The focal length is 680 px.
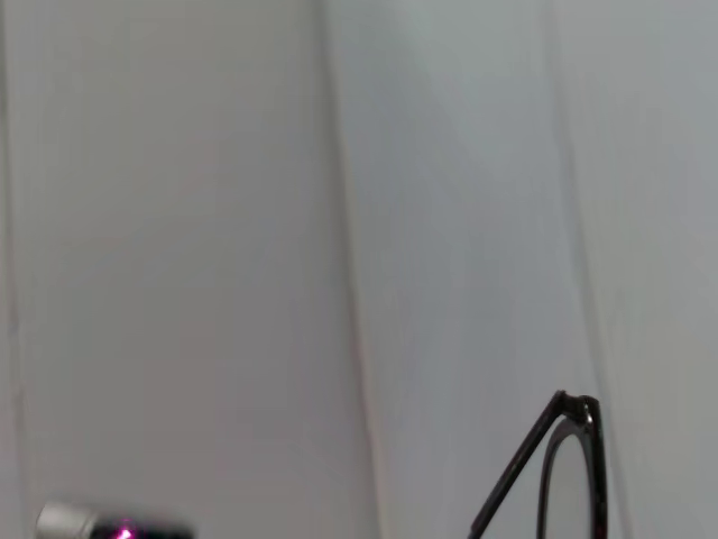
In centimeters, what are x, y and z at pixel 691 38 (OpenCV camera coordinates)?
(19.5, -13.9, 41.1)

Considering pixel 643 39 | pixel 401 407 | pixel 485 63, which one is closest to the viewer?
pixel 643 39

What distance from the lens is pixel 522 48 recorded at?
542 millimetres

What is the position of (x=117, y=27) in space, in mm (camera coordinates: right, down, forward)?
(-268, -263, 739)

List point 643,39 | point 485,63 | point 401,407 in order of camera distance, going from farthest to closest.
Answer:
point 401,407, point 485,63, point 643,39

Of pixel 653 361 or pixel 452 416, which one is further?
pixel 452 416

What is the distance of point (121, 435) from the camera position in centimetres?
70.6

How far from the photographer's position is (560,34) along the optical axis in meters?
0.502

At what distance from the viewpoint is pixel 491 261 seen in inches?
23.75

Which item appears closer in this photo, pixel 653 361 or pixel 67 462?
pixel 653 361

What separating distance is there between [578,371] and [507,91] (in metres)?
0.233

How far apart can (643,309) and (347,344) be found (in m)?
0.436

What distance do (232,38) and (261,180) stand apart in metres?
0.167

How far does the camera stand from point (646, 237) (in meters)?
0.449

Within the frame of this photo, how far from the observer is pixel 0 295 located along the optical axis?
67.2cm

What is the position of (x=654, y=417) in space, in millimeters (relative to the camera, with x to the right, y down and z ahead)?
(191, 97, 454)

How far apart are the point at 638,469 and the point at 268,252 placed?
18.67 inches

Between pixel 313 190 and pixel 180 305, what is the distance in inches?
8.41

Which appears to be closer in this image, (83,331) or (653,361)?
(653,361)

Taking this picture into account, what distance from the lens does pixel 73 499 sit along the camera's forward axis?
0.679 metres

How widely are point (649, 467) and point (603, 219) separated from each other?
0.171 meters

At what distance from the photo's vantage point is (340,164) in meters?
0.849

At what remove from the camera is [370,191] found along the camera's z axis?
798 millimetres
